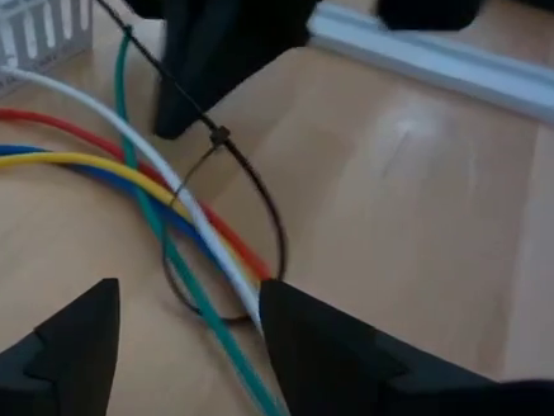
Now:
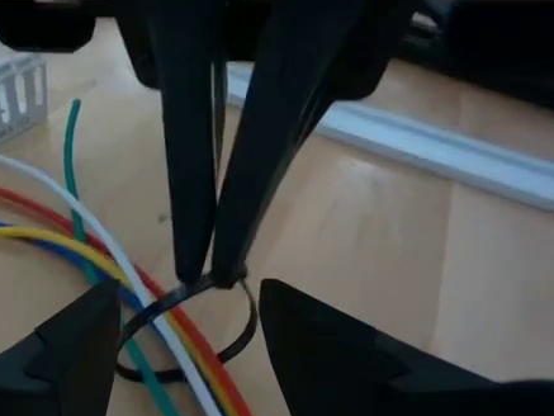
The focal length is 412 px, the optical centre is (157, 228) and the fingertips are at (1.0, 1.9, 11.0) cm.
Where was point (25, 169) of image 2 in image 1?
[74, 94]
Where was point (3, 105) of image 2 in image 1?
[48, 28]
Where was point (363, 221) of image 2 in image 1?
[432, 166]
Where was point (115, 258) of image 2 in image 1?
[169, 184]
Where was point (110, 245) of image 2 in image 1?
[167, 171]
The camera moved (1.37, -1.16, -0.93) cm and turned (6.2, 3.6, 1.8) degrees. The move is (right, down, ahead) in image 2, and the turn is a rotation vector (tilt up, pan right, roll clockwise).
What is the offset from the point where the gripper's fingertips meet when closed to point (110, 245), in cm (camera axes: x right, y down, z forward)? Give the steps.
In image 1: (167, 171)
Lens distortion: small
Corrected for the turn = (167, 171) rotated by (-6.2, -3.6, -1.8) degrees = (140, 216)
Shift in x = 140 − 110 = 30 px
Pixels from centre = 140 − 157 = -17 px
Depth = (focal length × move right − pixels from centre × move ahead) / shift = (412 × 1.37 − (-17) × (-0.93)) / 30 = (564.44 − 15.81) / 30 = 548.63 / 30 = 18.3 cm
Right of the camera = (x − centre x) × depth / focal length = (110 − 157) × 18.3 / 412 = -2.1 cm
Down from the camera = (y − centre y) × depth / focal length = (245 − 228) × 18.3 / 412 = 0.8 cm
Offset = (right, down, depth) − fingertips = (-2.1, 0.8, 18.3) − (1.0, 1.9, 11.0) = (-3.1, -1.1, 7.3) cm
Would closing now pinch that exact spot? no
